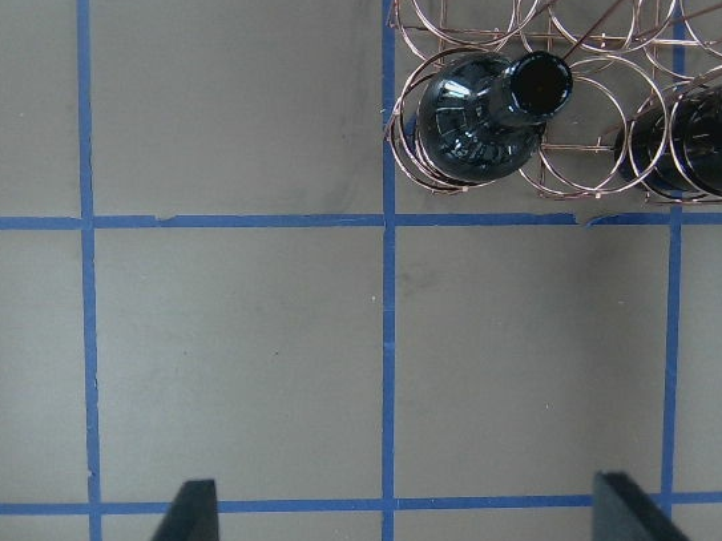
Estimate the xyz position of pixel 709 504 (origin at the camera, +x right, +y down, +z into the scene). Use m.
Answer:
(0.300, 0.202, 0.531)

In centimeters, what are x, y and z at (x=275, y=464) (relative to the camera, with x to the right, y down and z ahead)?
(-7.1, 16.3, 51.9)

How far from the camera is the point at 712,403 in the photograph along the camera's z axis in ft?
1.72

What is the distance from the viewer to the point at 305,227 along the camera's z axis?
50.1 centimetres

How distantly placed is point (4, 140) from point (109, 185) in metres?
0.09

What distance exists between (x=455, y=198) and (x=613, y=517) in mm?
386

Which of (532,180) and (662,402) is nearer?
(532,180)

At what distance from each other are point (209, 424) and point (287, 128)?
25.3cm

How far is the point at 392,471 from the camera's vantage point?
522 mm

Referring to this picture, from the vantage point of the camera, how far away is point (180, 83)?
48.8 cm

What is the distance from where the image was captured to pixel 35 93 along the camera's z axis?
19.14 inches

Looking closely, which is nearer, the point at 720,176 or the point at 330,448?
the point at 720,176

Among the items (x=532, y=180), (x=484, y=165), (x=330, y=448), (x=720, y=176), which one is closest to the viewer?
(x=484, y=165)

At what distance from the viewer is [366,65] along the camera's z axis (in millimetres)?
491

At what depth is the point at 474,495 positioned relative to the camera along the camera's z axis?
52.5 cm

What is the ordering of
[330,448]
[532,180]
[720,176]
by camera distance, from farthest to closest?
[330,448]
[532,180]
[720,176]

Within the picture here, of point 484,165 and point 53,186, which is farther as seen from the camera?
point 53,186

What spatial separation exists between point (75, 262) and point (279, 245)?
0.17 metres

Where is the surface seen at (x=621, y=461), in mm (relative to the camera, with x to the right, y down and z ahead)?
(222, 163, 526)

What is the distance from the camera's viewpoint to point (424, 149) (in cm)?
35.9

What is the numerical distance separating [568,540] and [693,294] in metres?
0.23

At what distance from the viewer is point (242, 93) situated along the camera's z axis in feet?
1.61

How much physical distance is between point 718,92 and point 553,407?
0.28m
